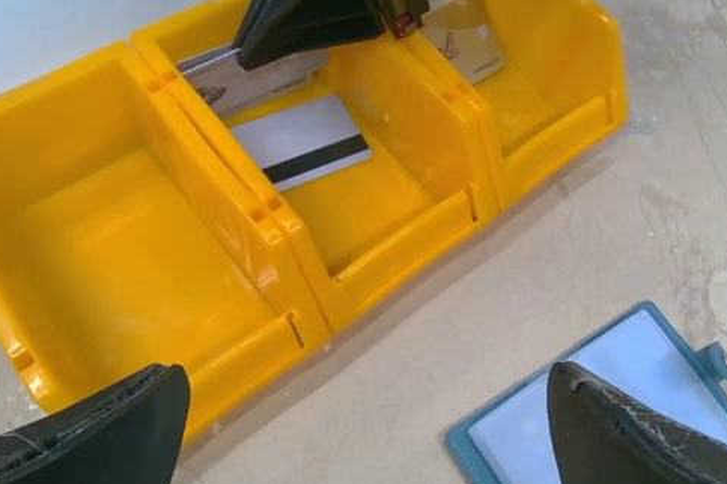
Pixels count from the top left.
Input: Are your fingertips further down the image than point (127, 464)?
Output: no
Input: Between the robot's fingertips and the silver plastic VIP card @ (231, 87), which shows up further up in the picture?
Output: the silver plastic VIP card @ (231, 87)
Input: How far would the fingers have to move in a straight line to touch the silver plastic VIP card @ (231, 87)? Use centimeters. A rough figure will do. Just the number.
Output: 28
